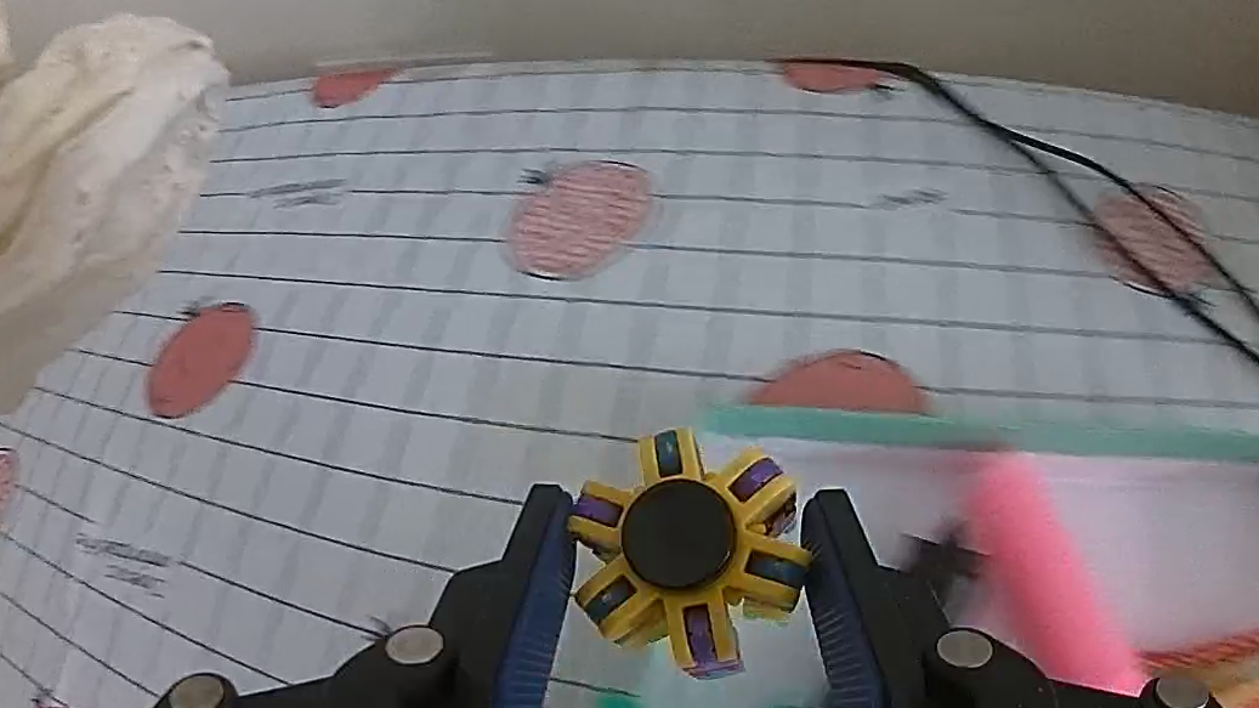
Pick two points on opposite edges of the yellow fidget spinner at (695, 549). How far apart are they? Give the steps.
Real size ≈ 3.7 cm
Endpoints: (577, 500), (799, 593)
Apparent size = √((799 − 577)² + (593 − 500)²) = 241 px
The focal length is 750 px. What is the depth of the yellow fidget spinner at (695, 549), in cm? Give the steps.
Distance = focal length × real size ÷ apparent size = 750 × 3.7 ÷ 241 = 11.5 cm
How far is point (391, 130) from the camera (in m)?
0.378
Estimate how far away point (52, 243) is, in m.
0.066
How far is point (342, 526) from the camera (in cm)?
24.8
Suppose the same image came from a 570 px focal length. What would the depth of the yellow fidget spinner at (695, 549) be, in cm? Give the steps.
Distance = focal length × real size ÷ apparent size = 570 × 3.7 ÷ 241 = 8.8 cm
